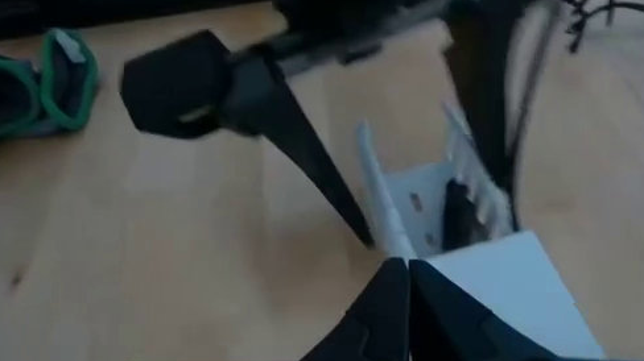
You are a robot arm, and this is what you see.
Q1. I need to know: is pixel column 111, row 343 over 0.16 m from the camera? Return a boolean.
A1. true

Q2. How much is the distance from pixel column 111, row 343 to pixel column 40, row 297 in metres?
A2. approx 0.053 m

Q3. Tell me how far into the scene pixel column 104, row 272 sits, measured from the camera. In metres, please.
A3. 0.236 m from the camera.

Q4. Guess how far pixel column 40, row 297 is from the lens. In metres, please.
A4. 0.233 m.

